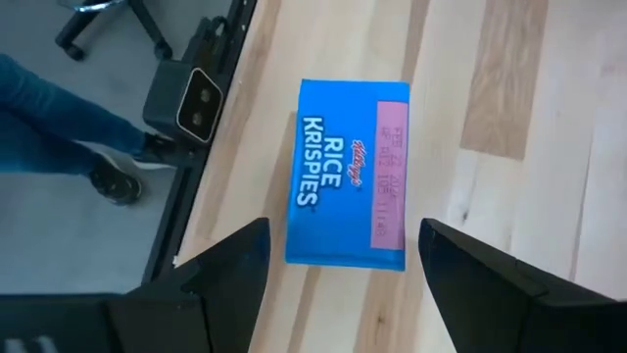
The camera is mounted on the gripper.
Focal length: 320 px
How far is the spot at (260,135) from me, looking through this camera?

Its depth is about 251 millimetres.

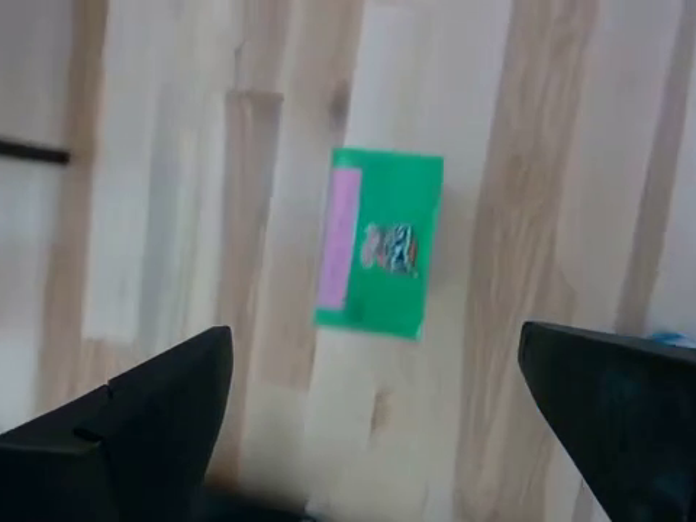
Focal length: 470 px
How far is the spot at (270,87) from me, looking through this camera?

Its depth is about 303 millimetres.

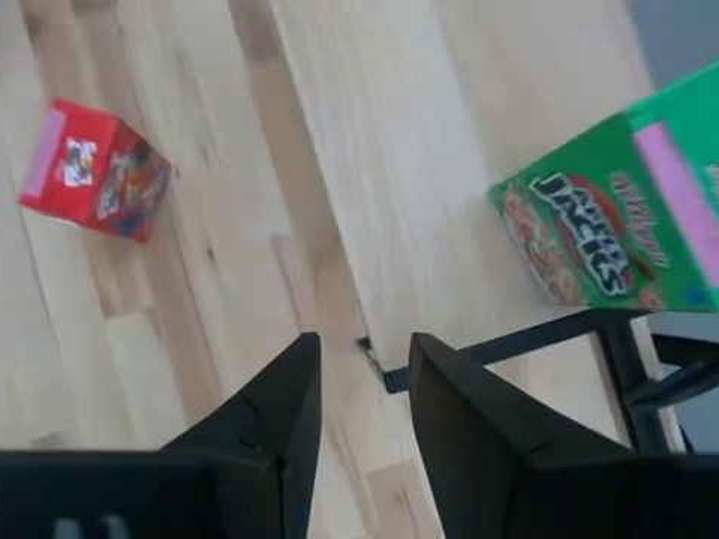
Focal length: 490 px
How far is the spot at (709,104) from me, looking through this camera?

Its depth is about 164 millimetres.

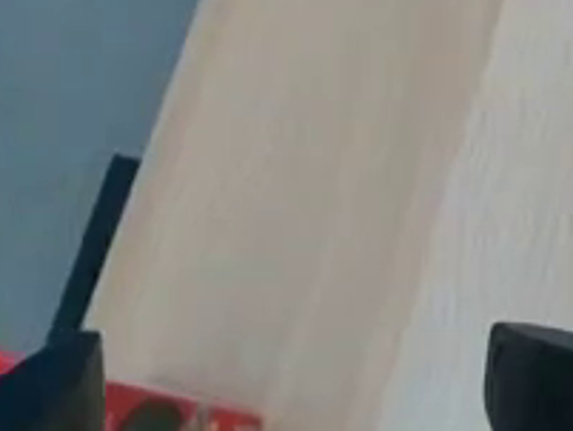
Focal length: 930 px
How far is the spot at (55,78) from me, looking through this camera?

Its depth is about 1642 millimetres.

